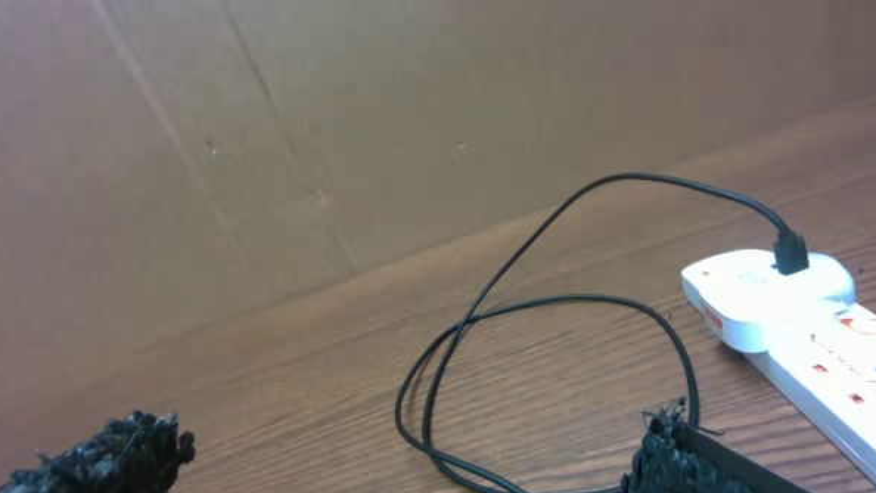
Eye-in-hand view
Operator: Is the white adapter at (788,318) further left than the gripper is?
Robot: no
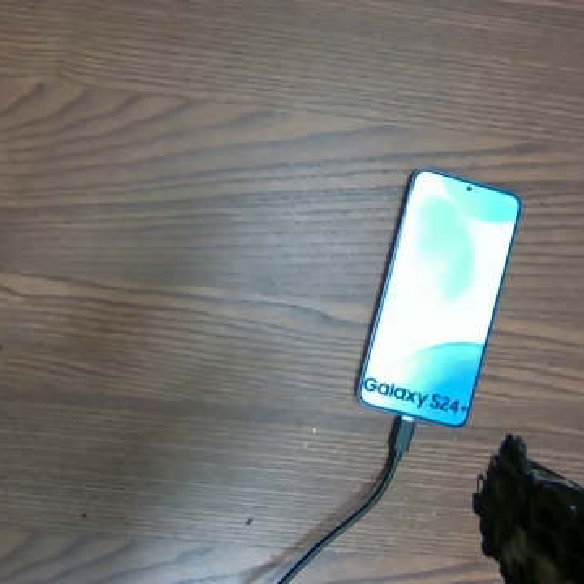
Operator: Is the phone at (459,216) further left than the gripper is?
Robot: no
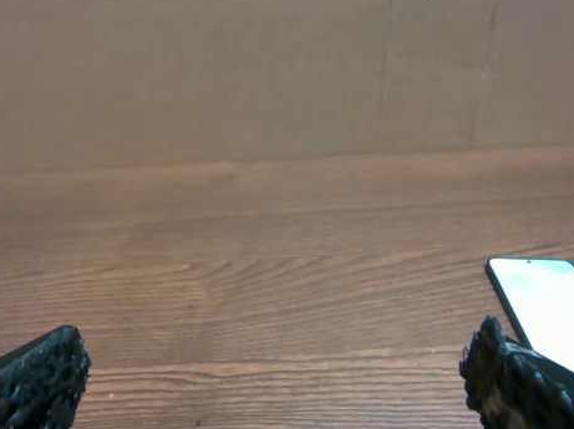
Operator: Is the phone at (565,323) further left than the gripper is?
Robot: no
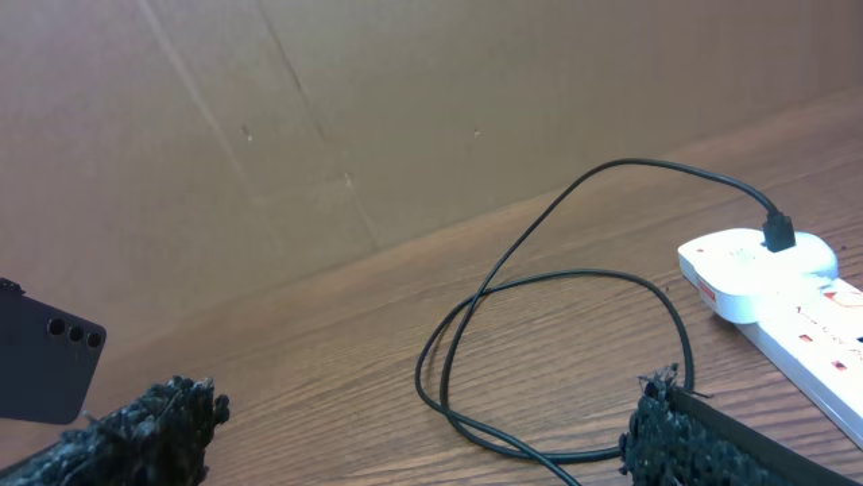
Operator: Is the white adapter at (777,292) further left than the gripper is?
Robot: no
